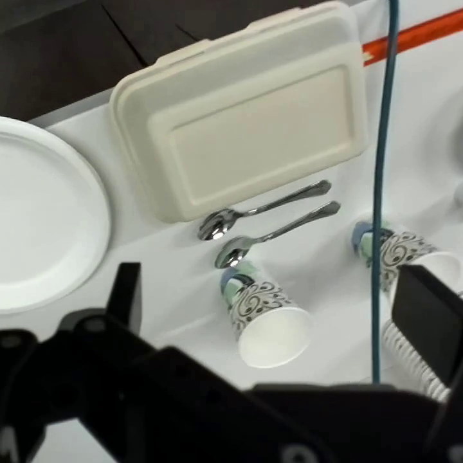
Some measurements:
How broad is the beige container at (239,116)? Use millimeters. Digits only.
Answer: 139
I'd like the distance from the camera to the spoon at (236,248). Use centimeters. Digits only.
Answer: 55.1
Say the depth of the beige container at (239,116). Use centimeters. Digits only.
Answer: 38.7
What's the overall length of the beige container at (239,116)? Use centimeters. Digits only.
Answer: 21.3
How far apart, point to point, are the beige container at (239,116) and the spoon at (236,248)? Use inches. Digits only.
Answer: 7.9
